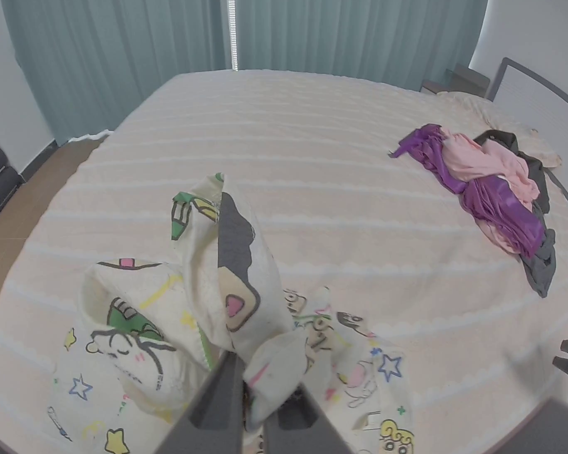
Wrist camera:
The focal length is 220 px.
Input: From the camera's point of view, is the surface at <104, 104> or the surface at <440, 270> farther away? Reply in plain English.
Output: Of the surface at <440, 270> and the surface at <104, 104>, the one with the larger depth is the surface at <104, 104>.
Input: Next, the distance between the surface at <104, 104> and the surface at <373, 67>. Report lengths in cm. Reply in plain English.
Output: The vector from the surface at <104, 104> to the surface at <373, 67> has a length of 200.1 centimeters.
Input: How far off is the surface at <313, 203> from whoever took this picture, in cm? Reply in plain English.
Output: The camera sees the surface at <313, 203> at a depth of 32.9 centimeters.
